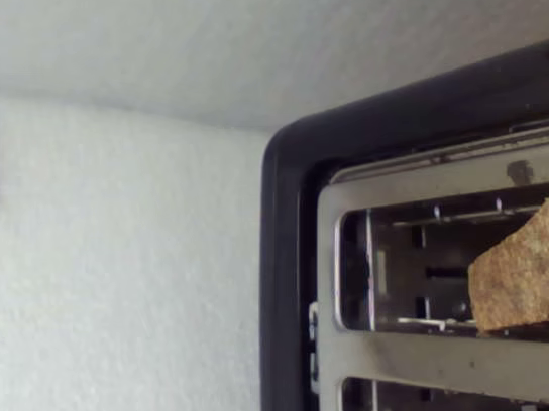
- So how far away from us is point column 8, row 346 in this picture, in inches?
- ~14.6 in
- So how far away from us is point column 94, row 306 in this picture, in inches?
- ~16.0 in
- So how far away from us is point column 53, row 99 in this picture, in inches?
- ~17.7 in
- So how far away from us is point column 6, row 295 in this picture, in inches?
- ~15.0 in
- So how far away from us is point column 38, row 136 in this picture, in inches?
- ~17.0 in
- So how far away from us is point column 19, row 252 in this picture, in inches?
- ~15.6 in
